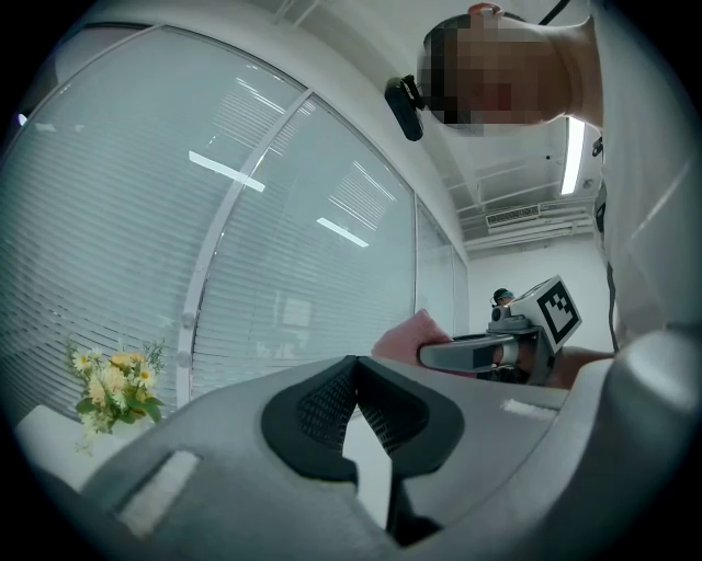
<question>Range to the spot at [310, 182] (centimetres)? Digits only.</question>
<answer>60.8</answer>
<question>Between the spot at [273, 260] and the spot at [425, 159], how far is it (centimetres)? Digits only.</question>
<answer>231.9</answer>
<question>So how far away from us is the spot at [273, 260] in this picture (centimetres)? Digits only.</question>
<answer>48.1</answer>
